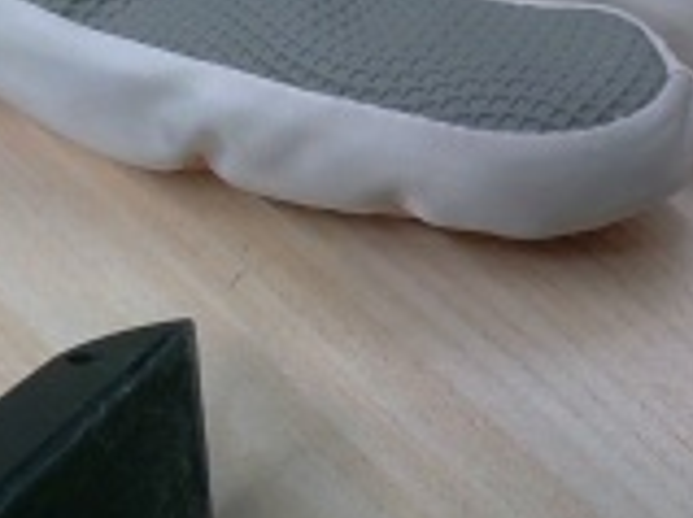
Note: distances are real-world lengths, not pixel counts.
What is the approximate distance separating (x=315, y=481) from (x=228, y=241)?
0.033m

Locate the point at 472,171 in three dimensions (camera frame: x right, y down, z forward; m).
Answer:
(0.014, -0.009, 0.100)

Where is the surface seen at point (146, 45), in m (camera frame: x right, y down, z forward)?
(-0.021, -0.023, 0.110)

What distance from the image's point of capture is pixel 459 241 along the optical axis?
0.378 feet

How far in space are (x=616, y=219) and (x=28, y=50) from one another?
0.228 feet

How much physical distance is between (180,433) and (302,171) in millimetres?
38

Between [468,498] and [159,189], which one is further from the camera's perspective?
[159,189]

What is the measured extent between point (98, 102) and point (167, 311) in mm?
25

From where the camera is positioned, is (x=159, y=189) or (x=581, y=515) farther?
(x=159, y=189)

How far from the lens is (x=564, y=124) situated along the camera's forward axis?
0.313 feet

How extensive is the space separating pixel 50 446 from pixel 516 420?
5.3cm

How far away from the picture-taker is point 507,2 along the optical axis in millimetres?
106

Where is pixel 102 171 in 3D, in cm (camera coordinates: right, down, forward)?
(-3.0, -1.1, 13.0)

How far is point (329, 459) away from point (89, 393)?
3.9 cm

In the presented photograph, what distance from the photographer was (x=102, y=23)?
0.113 metres

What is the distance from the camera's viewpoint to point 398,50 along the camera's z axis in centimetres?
10.4

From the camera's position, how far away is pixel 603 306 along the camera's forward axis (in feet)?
0.352

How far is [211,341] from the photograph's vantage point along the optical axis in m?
0.115

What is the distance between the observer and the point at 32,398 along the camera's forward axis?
0.237 ft

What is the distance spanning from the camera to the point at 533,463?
100mm
